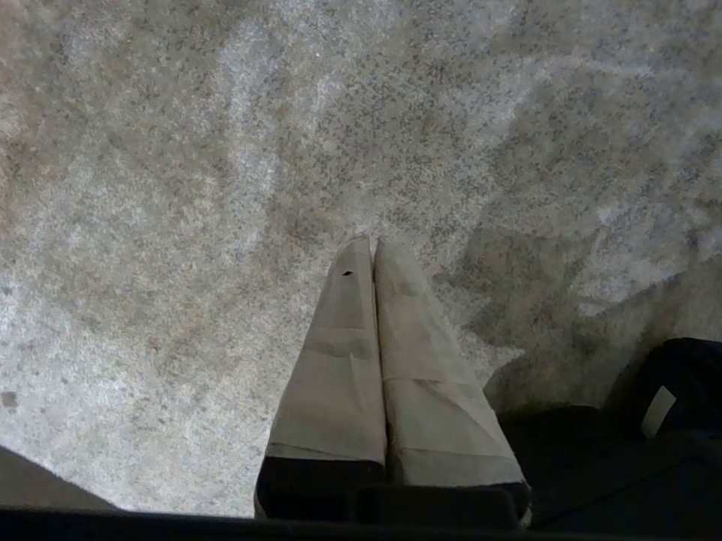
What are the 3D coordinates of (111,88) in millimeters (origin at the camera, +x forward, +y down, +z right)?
(379, -147, -202)

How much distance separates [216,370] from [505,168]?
13.11 inches

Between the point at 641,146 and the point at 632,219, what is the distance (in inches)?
2.40

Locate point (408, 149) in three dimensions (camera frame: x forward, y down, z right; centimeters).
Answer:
(40.6, -10.0, 3.7)

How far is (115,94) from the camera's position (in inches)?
15.01

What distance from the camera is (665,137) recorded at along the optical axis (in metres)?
0.408

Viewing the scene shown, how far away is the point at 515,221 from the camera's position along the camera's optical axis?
43.2 cm

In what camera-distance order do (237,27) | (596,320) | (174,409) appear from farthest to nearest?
(174,409) > (596,320) > (237,27)

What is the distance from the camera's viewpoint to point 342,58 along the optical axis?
1.238 feet

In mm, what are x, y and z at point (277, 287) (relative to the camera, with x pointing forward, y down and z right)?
(451, 16, -79)

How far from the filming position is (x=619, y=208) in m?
0.430

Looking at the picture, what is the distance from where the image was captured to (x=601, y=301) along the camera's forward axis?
46.5 cm

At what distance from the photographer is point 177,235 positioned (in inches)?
16.89

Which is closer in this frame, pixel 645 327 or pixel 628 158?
pixel 628 158

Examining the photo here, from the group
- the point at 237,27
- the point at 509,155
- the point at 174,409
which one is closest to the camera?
the point at 237,27

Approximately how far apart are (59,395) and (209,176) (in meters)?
0.303

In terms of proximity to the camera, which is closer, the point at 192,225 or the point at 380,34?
the point at 380,34

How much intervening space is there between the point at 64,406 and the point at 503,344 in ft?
1.525

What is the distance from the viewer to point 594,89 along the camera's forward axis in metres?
0.392

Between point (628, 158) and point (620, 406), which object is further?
point (620, 406)

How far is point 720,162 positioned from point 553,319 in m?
0.182

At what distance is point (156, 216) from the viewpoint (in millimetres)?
421

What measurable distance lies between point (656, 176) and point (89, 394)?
576 mm
